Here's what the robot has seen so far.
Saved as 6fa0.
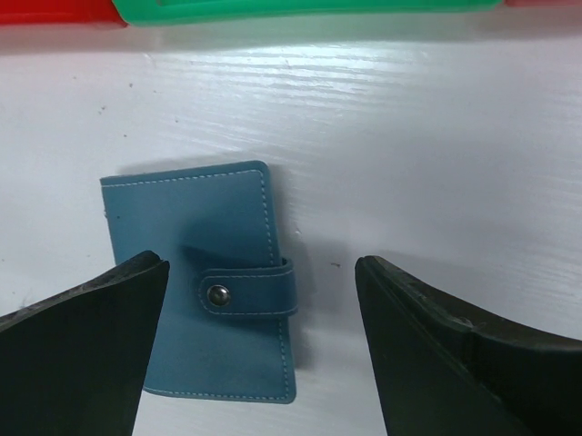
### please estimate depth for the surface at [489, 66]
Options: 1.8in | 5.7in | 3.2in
5.7in

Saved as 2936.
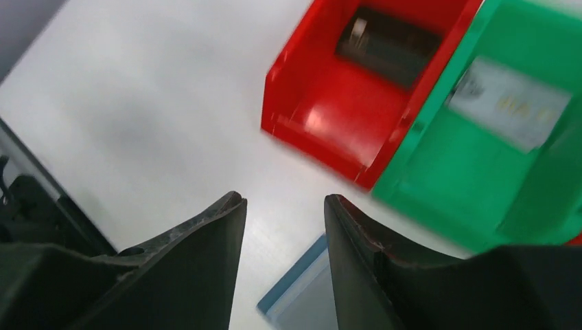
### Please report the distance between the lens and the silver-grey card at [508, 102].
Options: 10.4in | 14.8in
10.4in

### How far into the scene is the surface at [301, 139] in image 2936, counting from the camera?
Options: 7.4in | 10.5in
10.5in

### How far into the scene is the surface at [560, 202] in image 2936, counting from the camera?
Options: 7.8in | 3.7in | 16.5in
7.8in

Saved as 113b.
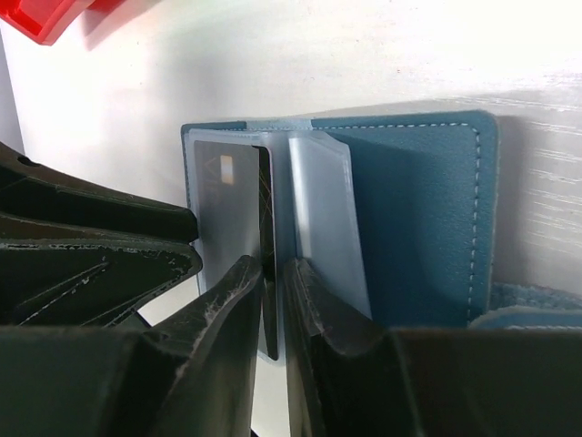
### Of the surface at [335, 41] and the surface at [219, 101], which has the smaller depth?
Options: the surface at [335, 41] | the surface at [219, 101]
the surface at [335, 41]

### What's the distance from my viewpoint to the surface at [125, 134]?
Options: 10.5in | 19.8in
10.5in

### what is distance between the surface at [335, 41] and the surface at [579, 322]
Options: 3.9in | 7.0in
3.9in

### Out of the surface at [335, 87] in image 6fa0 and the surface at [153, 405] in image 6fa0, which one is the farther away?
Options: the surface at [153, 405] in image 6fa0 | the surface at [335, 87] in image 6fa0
the surface at [153, 405] in image 6fa0

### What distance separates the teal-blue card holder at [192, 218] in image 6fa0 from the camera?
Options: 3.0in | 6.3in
6.3in

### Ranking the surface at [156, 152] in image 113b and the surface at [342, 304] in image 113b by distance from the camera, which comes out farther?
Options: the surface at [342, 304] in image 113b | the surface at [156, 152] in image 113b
the surface at [156, 152] in image 113b

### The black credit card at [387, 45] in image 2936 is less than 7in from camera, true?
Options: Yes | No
No

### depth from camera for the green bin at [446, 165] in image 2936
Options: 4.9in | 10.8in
10.8in

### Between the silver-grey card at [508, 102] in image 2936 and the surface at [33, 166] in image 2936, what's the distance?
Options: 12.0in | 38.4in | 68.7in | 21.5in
21.5in

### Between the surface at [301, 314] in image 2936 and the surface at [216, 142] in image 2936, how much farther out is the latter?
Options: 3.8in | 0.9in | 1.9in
1.9in

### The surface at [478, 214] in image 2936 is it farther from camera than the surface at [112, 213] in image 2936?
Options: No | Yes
No

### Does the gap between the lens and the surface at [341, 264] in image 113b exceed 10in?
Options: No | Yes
No

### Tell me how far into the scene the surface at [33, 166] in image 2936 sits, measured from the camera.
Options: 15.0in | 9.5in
15.0in

